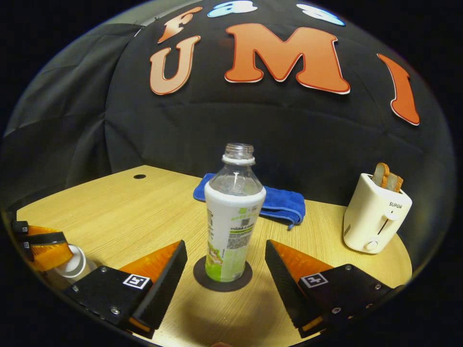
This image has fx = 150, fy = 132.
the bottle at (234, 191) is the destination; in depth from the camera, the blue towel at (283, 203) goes closer
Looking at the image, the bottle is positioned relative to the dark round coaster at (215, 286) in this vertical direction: up.
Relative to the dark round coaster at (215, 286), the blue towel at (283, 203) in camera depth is farther.
